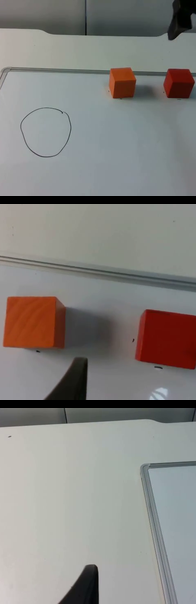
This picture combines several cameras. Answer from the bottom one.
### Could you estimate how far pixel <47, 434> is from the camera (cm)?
Roughly 72.3 centimetres.

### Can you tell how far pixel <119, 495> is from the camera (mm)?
Depth: 536 millimetres.

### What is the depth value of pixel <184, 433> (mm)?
Pixel <184, 433> sits about 685 millimetres away.

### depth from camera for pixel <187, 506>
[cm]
Roughly 49.7 centimetres from the viewpoint.

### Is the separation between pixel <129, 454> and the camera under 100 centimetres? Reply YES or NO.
YES

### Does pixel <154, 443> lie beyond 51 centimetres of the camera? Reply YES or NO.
YES

